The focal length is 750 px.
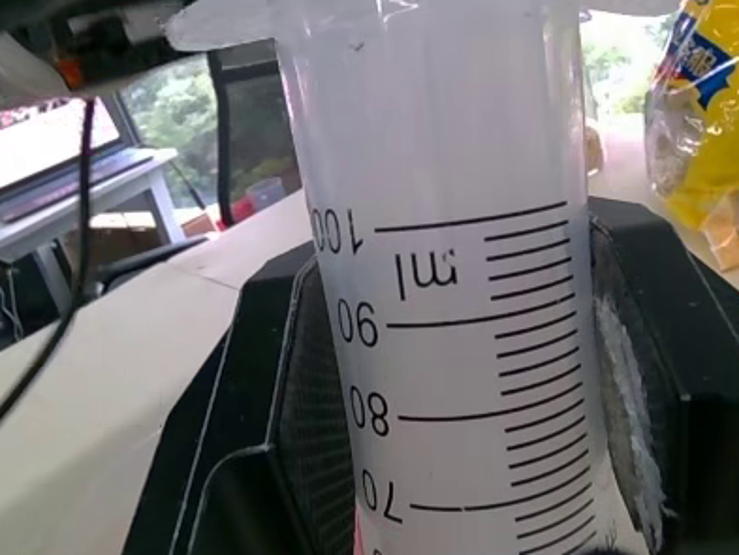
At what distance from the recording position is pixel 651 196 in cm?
46.0

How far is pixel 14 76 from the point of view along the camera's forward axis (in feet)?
0.657

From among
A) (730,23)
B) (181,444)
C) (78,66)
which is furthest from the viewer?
(730,23)

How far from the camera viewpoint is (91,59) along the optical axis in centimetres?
18.4

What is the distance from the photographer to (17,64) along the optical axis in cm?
19.4

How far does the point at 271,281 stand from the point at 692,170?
1.127 feet

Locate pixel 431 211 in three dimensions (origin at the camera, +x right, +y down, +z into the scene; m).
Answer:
(0.006, -0.007, 0.074)

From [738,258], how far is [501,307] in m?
0.339

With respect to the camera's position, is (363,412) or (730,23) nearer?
(363,412)

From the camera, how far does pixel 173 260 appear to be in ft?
2.219

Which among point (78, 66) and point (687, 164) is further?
point (687, 164)

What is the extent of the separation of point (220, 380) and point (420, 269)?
0.87 inches

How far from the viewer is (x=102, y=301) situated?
611 mm

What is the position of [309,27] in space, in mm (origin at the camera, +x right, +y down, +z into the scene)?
(-6, -26, 75)

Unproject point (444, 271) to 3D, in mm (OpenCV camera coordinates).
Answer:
(8, -1, 75)

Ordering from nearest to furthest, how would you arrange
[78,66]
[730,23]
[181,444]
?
1. [181,444]
2. [78,66]
3. [730,23]

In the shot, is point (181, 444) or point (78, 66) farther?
point (78, 66)

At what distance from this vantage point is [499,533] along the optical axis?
8.3 centimetres

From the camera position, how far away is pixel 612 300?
0.256 feet

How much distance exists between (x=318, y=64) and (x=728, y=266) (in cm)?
34.8

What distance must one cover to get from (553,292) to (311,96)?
0.033 m

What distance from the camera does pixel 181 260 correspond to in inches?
26.40
